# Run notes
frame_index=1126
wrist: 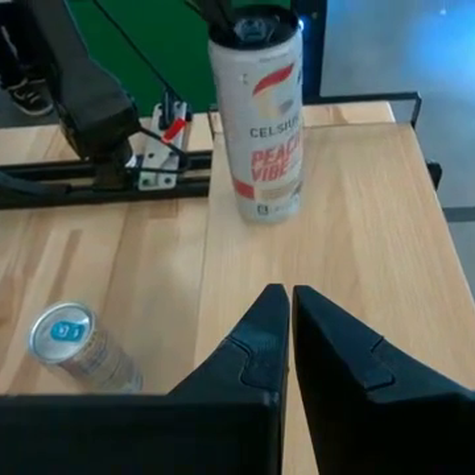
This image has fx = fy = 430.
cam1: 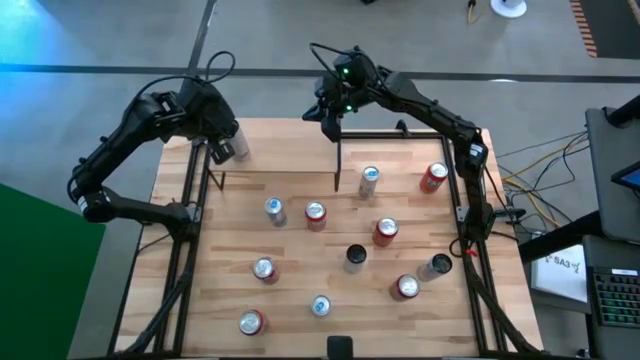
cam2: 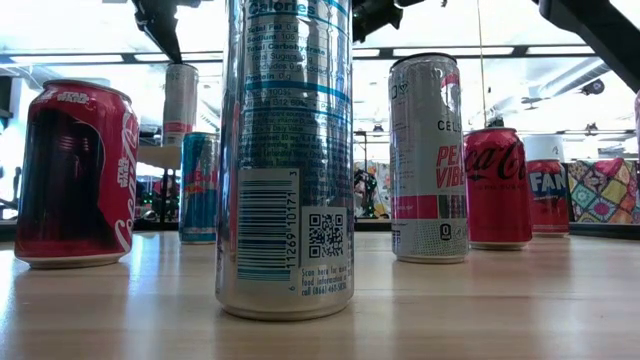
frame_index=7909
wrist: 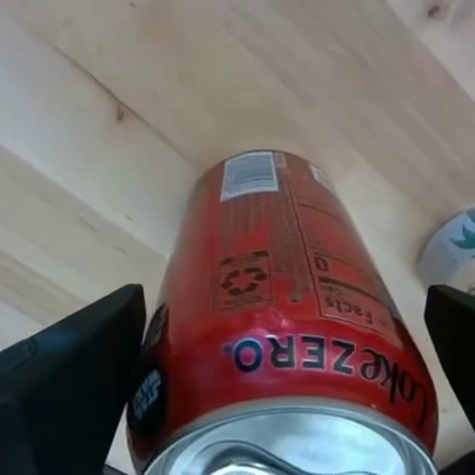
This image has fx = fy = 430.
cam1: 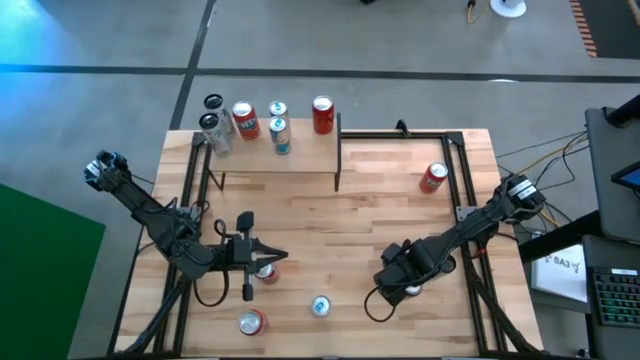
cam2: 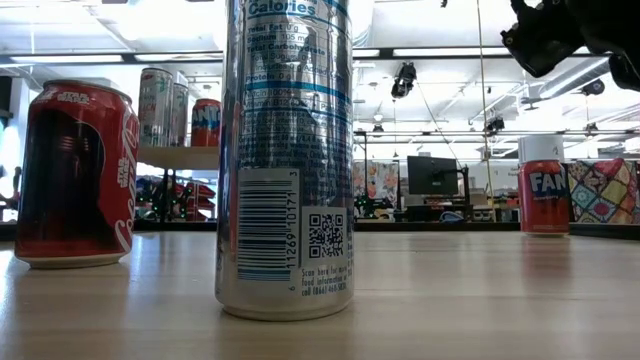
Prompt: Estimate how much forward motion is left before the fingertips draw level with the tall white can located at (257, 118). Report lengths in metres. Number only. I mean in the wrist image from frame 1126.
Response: 0.208

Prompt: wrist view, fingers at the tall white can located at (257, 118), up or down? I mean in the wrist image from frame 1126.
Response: up

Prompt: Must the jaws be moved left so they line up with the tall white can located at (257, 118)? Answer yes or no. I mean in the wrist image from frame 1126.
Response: Yes.

